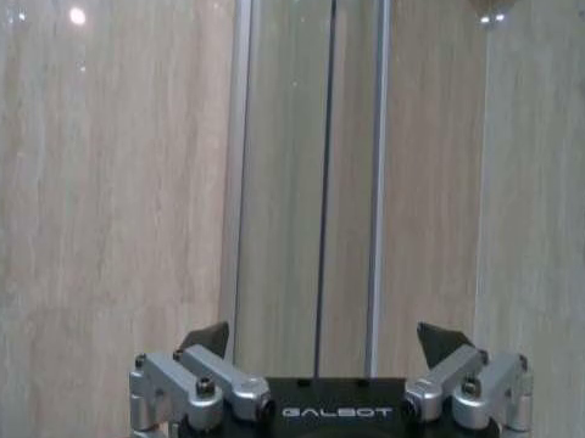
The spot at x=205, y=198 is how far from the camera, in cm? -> 88.3cm
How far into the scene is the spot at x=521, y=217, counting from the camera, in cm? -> 113.2cm
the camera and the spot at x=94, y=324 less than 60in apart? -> yes
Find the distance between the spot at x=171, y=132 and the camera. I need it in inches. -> 33.4in
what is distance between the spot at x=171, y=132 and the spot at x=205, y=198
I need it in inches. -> 5.1in
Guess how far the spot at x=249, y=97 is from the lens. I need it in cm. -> 87.6cm
